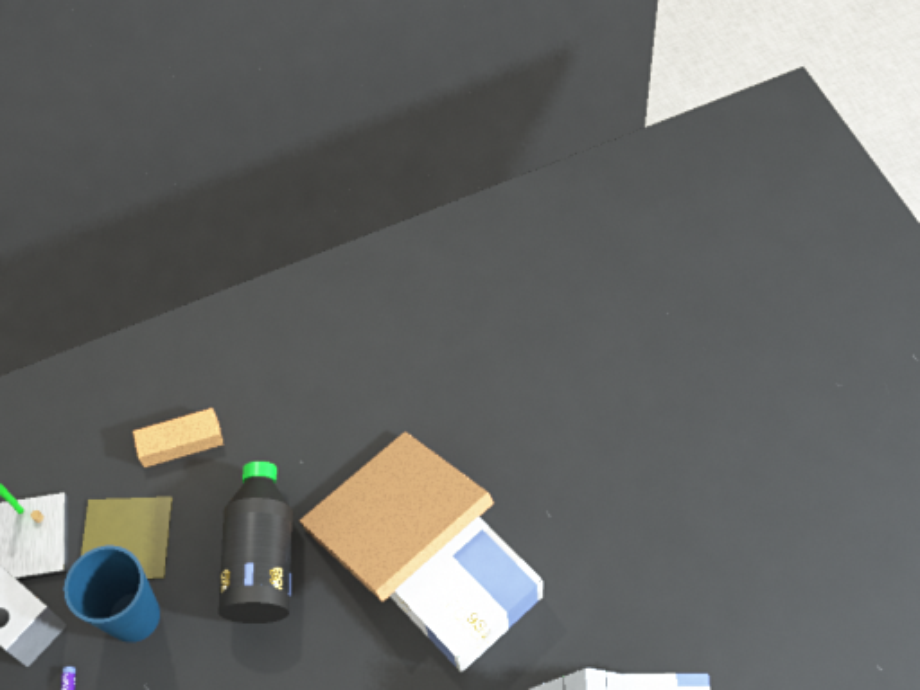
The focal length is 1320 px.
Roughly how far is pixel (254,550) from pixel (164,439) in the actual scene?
165 mm
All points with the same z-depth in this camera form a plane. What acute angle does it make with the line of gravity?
61 degrees
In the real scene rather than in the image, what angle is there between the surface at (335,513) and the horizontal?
25 degrees
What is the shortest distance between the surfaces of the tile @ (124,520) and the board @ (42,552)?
12 mm
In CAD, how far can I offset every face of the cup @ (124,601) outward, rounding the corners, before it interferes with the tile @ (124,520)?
11 mm
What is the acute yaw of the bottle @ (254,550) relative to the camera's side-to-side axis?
88 degrees
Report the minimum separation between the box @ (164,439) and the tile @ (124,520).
31 mm
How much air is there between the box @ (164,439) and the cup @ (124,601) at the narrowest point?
118 mm
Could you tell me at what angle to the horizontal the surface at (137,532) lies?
0 degrees
